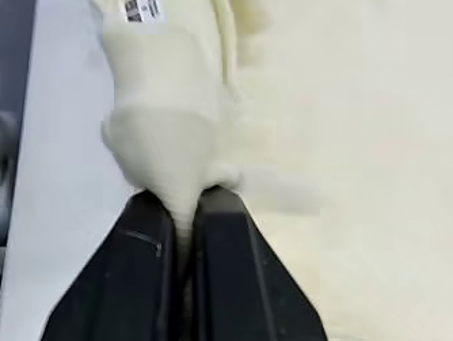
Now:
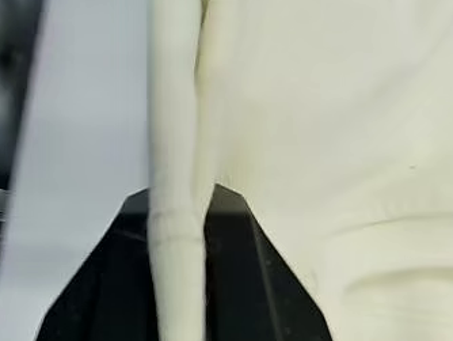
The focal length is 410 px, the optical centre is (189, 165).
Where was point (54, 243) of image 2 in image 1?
[56, 269]
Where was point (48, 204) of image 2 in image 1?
[50, 247]
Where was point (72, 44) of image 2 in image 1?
[54, 151]
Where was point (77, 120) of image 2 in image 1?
[62, 196]
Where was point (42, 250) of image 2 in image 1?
[50, 274]
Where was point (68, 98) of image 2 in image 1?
[55, 184]
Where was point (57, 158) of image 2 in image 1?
[53, 220]
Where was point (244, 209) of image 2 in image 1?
on the gripper
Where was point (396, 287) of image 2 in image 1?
hidden
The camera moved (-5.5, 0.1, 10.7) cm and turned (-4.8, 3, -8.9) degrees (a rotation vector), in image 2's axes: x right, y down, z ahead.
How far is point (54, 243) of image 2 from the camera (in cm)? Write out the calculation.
Match in image 1: (56, 269)
Lens distortion: small
Without the rotation = (56, 269) rotated by (4.8, -3, 8.9) degrees = (22, 211)
Parallax in x = 22 - 54 = -32 px
Pixels from centre = 22 - 189 = -167 px
Depth = (focal length · move right - pixels from centre · move ahead) / parallax = (410 · (-5.5) - (-167) · 10.7) / (-32) = (-2255 - (-1786.9)) / (-32) = -468.1 / (-32) = 14.6 cm
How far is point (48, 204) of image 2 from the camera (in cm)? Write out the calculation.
Match in image 1: (50, 247)
Lens distortion: small
Without the rotation = (50, 247) rotated by (4.8, -3, 8.9) degrees = (19, 189)
Parallax in x = 19 - 48 = -29 px
Pixels from centre = 19 - 189 = -170 px
Depth = (focal length · move right - pixels from centre · move ahead) / parallax = (410 · (-5.5) - (-170) · 10.7) / (-29) = (-2255 - (-1819)) / (-29) = -436 / (-29) = 15.0 cm
